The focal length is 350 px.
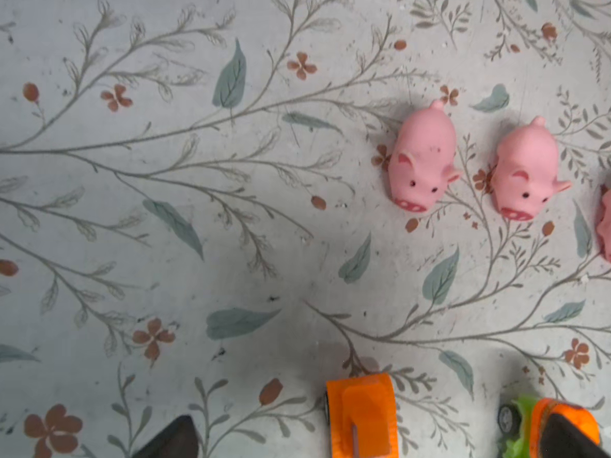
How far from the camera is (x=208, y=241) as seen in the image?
0.559 ft

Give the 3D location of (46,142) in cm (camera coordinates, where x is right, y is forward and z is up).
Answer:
(-10.9, 17.5, 3.5)

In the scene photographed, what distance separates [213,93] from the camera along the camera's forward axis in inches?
7.19

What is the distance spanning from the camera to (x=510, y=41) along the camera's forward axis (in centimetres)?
19.8

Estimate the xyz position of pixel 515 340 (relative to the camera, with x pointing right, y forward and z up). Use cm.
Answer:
(11.2, 16.8, -5.6)

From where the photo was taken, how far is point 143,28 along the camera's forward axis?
18.6 centimetres

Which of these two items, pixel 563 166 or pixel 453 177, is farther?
pixel 563 166

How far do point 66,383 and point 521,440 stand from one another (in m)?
0.197

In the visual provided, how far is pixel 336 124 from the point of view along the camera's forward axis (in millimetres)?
183

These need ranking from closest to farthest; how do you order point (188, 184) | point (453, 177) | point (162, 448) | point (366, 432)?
1. point (162, 448)
2. point (366, 432)
3. point (453, 177)
4. point (188, 184)

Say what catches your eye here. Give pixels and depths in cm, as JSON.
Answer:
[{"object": "green mixer truck", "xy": [516, 441], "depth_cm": 14.8}, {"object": "orange bulldozer", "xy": [363, 436], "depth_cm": 12.7}]

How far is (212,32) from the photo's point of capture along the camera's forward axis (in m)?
0.188

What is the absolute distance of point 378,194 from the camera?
0.178 meters

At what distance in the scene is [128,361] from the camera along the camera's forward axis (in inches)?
6.33

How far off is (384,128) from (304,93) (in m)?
0.045

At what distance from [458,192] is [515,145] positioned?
3.6 centimetres

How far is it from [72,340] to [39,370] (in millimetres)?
15

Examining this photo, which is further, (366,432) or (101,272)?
(101,272)
